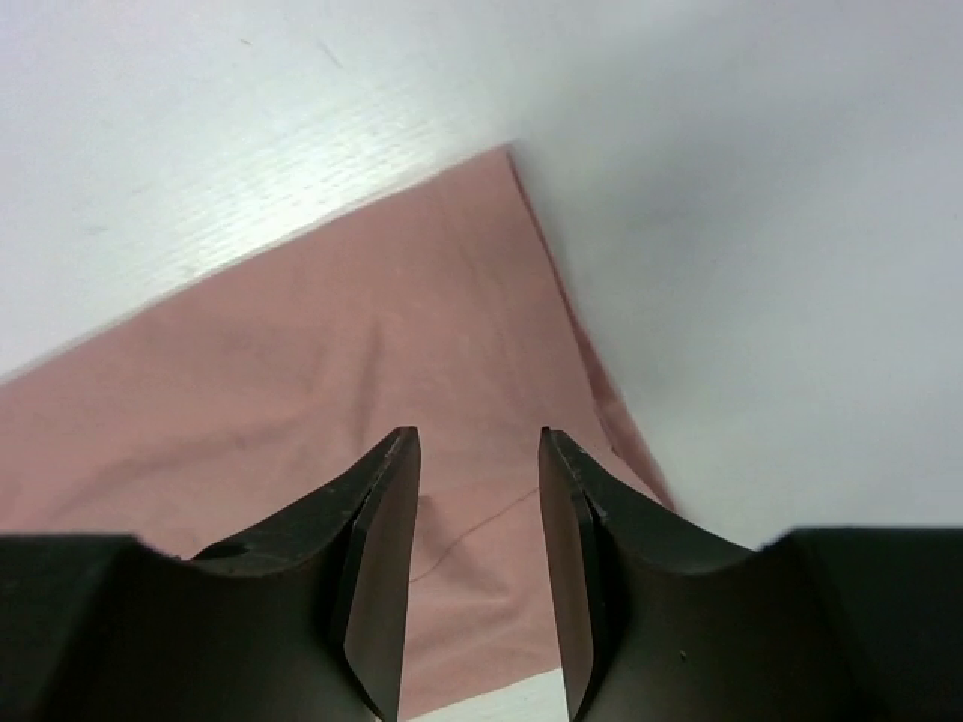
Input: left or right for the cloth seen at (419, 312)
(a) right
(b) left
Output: (b)
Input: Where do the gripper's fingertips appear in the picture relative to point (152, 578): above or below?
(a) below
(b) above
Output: (b)
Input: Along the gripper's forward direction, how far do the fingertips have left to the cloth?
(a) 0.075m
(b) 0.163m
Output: (a)
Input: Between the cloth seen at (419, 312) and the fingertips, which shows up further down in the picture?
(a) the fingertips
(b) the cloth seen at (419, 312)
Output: (a)
